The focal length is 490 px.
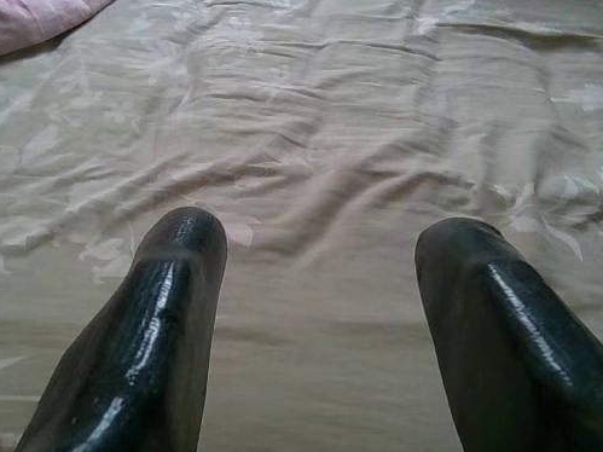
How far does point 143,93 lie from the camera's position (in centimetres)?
48.4

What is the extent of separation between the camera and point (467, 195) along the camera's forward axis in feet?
1.427

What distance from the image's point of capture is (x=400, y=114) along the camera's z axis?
0.511 meters

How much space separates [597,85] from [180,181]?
20.76 inches

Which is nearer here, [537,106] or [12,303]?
[12,303]

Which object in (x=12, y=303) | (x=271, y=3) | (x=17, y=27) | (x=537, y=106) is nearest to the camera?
(x=12, y=303)

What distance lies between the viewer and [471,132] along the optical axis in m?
0.502

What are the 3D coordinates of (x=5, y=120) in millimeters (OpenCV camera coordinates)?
(-274, -98, 433)

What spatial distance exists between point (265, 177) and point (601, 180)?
12.58 inches

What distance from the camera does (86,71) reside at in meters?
0.498

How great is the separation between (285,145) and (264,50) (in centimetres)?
17.9

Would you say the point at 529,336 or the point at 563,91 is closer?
the point at 529,336

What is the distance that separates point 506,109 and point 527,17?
25.2 cm

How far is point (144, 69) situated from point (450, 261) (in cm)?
50.3

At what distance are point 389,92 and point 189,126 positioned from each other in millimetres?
227

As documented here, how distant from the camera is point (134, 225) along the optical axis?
0.372 meters

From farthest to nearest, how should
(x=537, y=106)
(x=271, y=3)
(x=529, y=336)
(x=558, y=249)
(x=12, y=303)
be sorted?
(x=271, y=3) > (x=537, y=106) > (x=558, y=249) > (x=12, y=303) > (x=529, y=336)

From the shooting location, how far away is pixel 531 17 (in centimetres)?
69.8

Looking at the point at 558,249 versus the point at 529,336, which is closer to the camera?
the point at 529,336

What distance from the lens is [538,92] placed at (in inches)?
22.67

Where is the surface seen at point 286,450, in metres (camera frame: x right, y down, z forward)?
(-0.009, 0.129, 0.282)

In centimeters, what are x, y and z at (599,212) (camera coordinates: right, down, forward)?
(26.7, -1.3, 43.9)

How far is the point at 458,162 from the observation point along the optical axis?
46.4 cm
